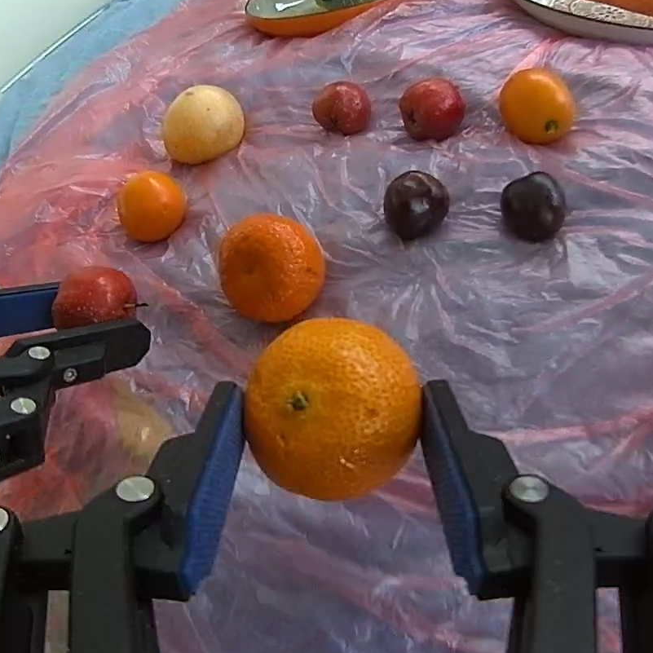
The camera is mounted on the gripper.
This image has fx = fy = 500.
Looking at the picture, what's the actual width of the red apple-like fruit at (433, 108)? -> 35 mm
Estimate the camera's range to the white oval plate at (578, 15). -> 283 mm
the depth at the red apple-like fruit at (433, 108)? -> 250 mm
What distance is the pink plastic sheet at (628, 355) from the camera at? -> 156 mm
